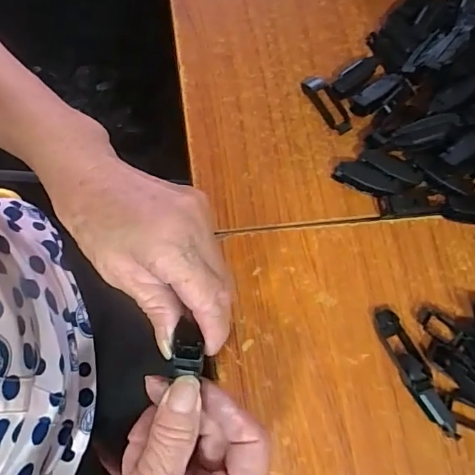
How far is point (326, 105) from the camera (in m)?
0.387
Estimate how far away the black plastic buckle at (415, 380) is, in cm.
31.4
